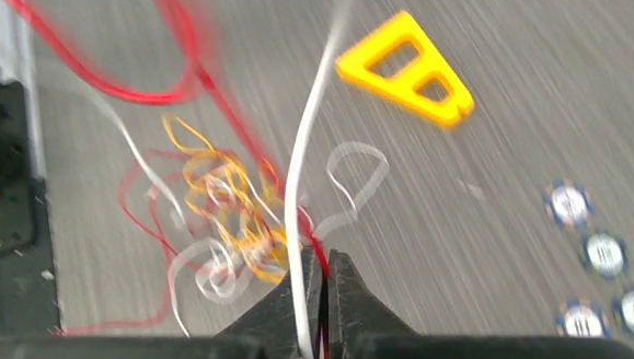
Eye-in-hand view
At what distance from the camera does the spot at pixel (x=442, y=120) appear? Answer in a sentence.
It's roughly 43.9 cm from the lens.
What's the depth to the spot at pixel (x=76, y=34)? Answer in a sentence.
Its depth is about 55.7 cm.
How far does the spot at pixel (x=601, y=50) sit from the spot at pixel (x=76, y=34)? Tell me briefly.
Looks like 56.5 cm.
